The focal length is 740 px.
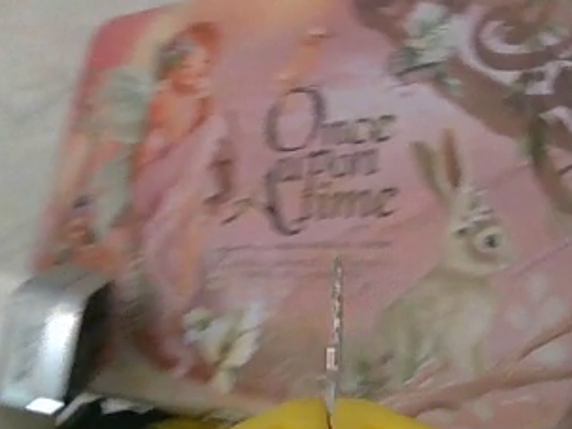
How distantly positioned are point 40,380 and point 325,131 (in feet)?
0.428

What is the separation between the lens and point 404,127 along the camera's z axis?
257mm

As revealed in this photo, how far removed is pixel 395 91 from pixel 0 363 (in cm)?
16.4

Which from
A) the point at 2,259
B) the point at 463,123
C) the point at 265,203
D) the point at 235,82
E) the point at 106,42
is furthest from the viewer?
the point at 2,259

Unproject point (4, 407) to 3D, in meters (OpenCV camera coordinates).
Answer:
(-0.095, 0.065, 0.260)

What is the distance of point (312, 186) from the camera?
0.888ft

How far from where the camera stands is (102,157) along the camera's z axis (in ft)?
1.107

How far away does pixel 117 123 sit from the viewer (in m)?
0.340

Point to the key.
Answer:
(336, 320)

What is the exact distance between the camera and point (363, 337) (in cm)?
24.0

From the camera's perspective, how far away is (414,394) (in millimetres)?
225

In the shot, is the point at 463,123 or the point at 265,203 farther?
the point at 265,203

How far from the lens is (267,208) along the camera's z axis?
279mm

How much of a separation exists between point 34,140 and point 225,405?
1.054 feet

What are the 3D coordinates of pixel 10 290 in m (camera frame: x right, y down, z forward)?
(-0.103, 0.028, 0.285)

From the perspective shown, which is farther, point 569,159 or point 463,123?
point 463,123

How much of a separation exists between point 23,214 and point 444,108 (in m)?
0.337

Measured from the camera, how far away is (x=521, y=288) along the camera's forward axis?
21.7 cm
